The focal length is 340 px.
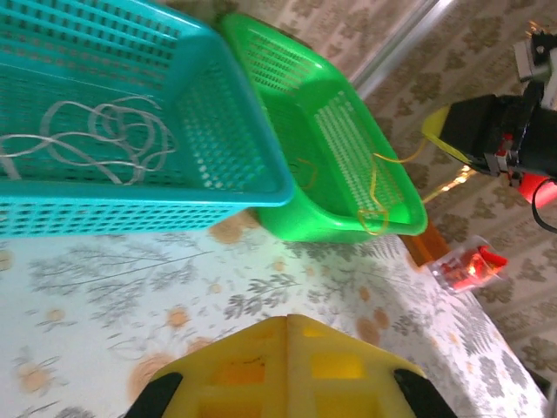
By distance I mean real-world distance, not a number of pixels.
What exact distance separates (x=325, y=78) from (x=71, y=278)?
526 millimetres

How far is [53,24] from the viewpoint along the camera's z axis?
327 millimetres

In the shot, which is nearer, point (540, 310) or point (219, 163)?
point (219, 163)

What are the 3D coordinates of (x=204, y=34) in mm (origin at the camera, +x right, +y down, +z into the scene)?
(-90, -206, 395)

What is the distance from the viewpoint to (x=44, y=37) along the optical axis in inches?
13.02

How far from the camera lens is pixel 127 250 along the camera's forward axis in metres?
0.299

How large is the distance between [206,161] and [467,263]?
1.496ft

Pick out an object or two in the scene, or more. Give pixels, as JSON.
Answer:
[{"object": "teal basket", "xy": [218, 186]}, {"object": "white cable", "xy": [97, 144]}]

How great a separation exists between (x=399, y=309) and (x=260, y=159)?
0.308 metres

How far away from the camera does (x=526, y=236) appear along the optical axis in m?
0.634

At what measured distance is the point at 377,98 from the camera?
0.819m

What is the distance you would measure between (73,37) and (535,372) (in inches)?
35.59

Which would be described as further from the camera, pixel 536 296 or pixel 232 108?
pixel 536 296

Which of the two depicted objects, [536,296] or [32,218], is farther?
[536,296]

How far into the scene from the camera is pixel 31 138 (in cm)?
29.9

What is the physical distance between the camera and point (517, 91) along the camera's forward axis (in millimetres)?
626

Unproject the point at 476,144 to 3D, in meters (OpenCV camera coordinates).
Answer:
(0.178, -0.060, 0.306)

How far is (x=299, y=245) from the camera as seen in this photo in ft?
1.435
